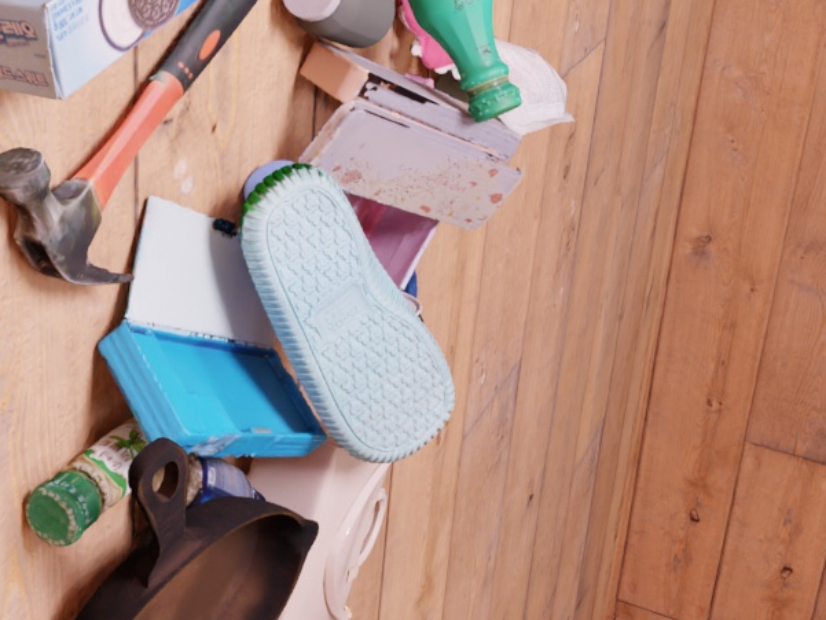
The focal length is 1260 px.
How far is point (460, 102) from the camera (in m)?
1.310
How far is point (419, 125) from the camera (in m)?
0.995
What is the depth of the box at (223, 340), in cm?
91.4
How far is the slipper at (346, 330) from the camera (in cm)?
95.9
